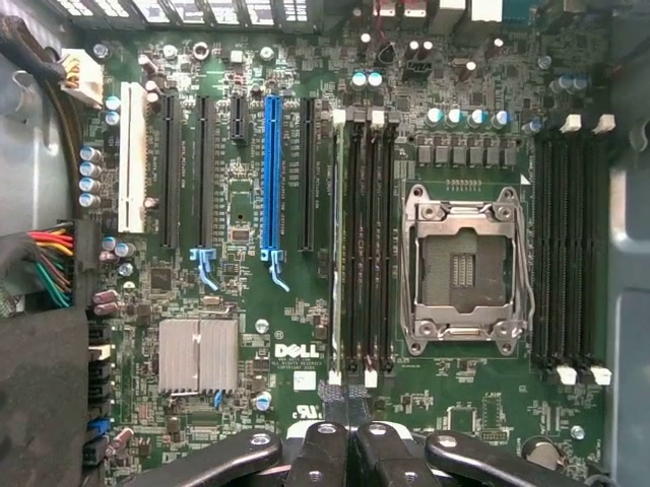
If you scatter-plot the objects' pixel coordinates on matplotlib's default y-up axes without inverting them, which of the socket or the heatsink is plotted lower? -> The socket.
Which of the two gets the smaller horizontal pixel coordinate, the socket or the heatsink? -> The heatsink.
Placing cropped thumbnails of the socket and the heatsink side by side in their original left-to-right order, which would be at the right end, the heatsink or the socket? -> The socket.
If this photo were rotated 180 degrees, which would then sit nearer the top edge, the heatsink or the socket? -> The heatsink.
